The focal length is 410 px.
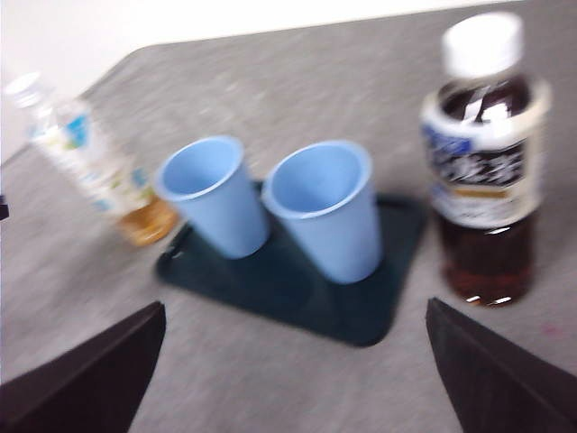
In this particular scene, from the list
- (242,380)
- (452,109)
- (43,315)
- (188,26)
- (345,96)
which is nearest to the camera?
(452,109)

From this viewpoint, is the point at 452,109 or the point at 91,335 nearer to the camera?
the point at 452,109

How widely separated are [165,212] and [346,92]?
0.298m

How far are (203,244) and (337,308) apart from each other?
18.1cm

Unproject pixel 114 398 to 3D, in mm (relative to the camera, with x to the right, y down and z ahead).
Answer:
(-42, 43, 95)

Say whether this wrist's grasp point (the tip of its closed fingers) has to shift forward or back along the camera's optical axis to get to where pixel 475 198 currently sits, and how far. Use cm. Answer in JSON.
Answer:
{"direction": "forward", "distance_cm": 10.8}

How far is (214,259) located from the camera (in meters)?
0.434

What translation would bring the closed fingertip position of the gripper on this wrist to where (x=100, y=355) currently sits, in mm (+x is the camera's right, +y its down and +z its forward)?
(-43, 1, -34)

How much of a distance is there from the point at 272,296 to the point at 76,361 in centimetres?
29.7

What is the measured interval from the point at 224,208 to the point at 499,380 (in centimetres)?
30.1

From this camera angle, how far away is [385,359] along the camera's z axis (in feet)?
1.022

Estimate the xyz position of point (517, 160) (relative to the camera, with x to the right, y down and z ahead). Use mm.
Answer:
(112, -28, 207)

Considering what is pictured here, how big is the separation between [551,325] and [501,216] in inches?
4.47

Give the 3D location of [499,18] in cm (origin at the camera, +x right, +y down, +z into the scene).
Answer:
(9.4, -9.1, 18.9)

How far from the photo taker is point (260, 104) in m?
0.626

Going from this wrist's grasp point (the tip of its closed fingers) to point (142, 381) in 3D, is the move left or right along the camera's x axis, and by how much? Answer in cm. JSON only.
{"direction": "left", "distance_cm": 4.1}

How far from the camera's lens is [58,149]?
369mm

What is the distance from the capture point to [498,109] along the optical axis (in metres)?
0.198

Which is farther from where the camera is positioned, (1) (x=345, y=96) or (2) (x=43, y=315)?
(1) (x=345, y=96)

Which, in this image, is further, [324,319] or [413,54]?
[413,54]

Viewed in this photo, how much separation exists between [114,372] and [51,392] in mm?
20

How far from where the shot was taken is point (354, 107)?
545 mm

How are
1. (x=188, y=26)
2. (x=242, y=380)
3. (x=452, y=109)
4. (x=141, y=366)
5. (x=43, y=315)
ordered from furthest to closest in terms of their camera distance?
(x=188, y=26) → (x=43, y=315) → (x=242, y=380) → (x=452, y=109) → (x=141, y=366)

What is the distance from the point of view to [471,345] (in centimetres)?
9.4

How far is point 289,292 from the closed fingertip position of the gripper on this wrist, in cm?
25.6

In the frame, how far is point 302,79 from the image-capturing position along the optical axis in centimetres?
63.6

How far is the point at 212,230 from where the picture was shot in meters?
0.385
